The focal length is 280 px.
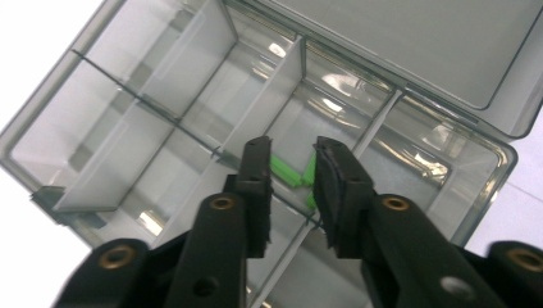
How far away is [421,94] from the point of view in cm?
10.9

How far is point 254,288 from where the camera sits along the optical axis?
0.146 meters

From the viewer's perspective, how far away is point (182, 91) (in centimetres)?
15.4

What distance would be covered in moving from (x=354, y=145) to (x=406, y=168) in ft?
0.096

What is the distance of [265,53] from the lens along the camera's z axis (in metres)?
0.167

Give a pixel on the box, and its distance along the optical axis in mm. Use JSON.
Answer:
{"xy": [269, 102], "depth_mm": 135}

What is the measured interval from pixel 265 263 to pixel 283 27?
4.62 inches

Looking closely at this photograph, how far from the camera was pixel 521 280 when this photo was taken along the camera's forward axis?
0.050 m

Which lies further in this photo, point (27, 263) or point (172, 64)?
point (27, 263)

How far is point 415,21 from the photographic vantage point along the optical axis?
0.159 metres

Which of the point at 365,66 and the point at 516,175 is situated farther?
the point at 516,175

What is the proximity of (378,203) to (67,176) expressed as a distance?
0.606ft

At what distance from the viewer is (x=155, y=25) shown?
182 millimetres

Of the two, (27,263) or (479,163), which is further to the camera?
(27,263)

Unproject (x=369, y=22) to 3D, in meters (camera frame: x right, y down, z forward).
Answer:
(0.058, -0.077, 0.163)

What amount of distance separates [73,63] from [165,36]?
58 millimetres

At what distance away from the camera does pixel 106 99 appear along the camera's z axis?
17.7 centimetres

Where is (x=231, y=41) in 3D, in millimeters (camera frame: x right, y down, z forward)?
(-24, -67, 165)
